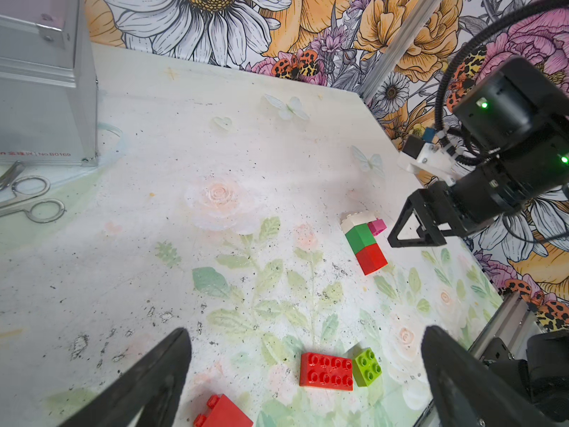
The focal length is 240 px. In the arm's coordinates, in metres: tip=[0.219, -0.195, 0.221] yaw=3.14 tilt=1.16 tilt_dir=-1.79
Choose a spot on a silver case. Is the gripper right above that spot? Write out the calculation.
Silver case: at (31, 92)
Going straight down, the gripper lands at: (217, 376)
Error right in the image ≈ -0.225 m
Error up in the image ≈ 0.195 m
Image right, in the arm's axes = (cos(yaw), sin(yaw)) = (cos(3.14), sin(3.14)) = (-1.000, 0.002)
Image up, in the arm's axes = (-sin(yaw), cos(yaw)) = (-0.002, -1.000)
Move = error right × image right + error up × image up = -0.225 × (-1.000, 0.002) + 0.195 × (-0.002, -1.000) = (0.225, -0.195) m
Goal = tip + move = (0.219, -0.195) + (0.225, -0.195) = (0.444, -0.390) m
Length of the move = √(0.225² + (-0.195)²) = 0.298 m
Lined up (within 0.02 m)? 0.298 ≥ 0.02, so no
